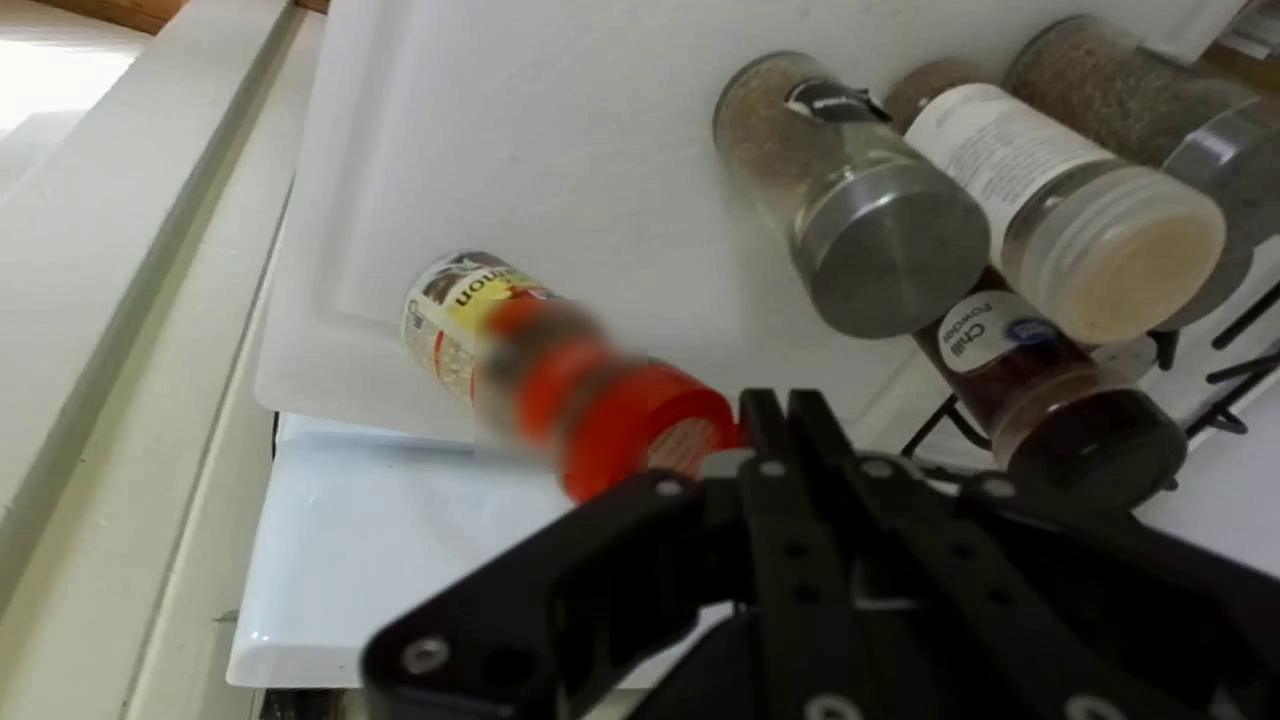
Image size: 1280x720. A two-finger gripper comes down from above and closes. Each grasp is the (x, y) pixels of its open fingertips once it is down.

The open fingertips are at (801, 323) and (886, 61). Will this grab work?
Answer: Yes

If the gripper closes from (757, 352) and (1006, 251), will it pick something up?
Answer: No

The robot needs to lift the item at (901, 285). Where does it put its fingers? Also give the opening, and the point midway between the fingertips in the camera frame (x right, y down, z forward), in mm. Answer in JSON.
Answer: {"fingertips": [[755, 287], [959, 122]], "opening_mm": 66, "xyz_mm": [55, -41, 197]}

